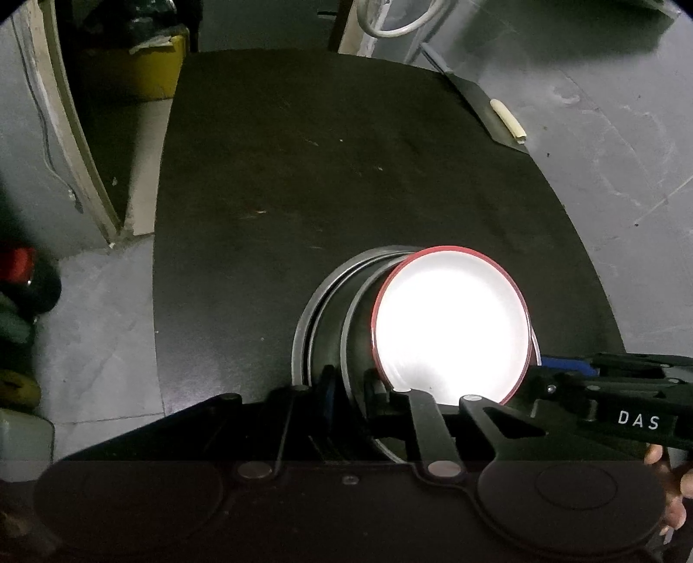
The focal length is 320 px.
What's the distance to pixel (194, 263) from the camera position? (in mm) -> approximately 221 mm
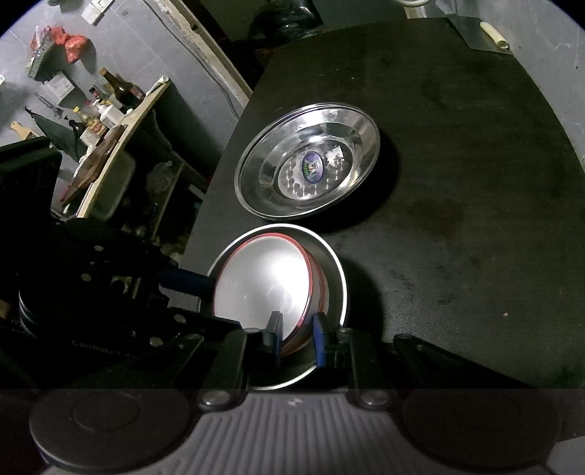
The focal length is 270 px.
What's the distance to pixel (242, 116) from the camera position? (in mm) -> approximately 431 mm
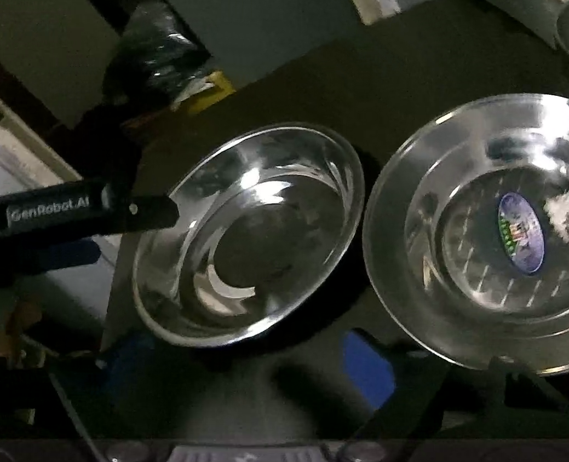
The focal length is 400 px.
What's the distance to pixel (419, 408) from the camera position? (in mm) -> approximately 70 mm
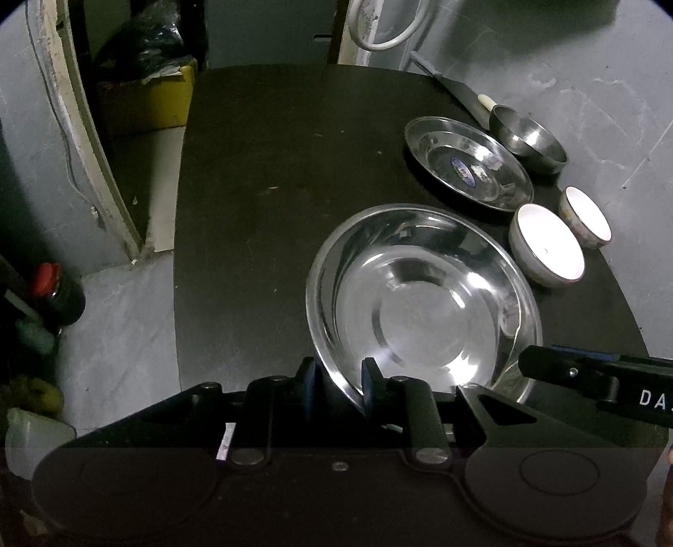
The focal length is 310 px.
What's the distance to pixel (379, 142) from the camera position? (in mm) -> approximately 308 mm
